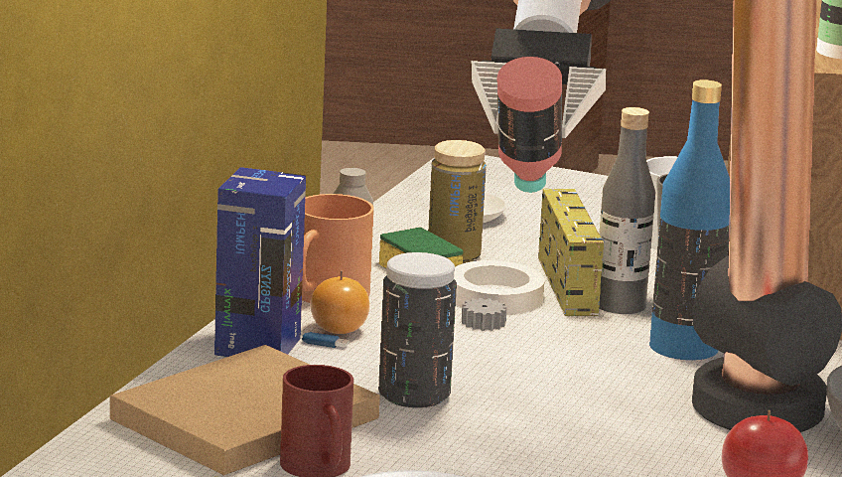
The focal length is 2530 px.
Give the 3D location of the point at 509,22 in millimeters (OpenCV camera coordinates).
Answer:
(216, -525, 6146)

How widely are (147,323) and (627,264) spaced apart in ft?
2.01

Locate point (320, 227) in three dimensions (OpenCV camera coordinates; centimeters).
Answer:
(-11.2, -1.3, 281.7)

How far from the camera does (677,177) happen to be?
2696 millimetres

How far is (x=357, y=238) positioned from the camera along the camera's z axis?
9.283 feet

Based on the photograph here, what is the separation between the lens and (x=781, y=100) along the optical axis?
2458 millimetres

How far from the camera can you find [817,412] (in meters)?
2.58

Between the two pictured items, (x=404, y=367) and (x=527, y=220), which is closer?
(x=404, y=367)

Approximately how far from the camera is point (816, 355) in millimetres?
2567

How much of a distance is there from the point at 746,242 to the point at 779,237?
0.115 feet

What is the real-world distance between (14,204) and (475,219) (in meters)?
0.57

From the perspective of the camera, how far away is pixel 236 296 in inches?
104.96

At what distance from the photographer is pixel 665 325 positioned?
274.3 centimetres

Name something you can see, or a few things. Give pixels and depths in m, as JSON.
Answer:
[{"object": "box", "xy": [222, 409], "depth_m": 2.495}, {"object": "gear", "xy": [484, 314], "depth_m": 2.791}]

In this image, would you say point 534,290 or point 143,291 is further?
point 143,291

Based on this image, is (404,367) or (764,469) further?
(404,367)

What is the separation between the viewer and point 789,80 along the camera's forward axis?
8.043 ft

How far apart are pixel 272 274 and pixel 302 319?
0.545 ft
